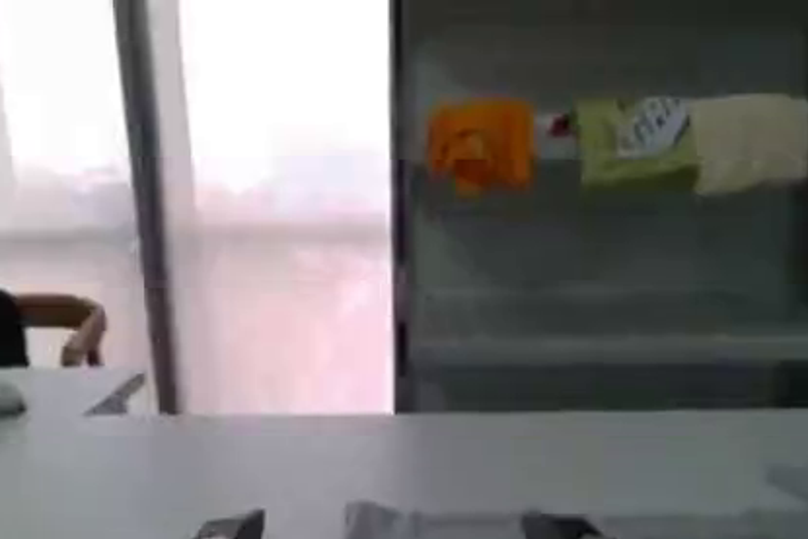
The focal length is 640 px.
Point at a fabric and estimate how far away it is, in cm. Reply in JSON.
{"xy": [481, 133], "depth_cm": 109.4}
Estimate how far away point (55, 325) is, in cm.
174.0
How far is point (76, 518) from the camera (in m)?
0.490
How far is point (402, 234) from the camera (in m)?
1.515
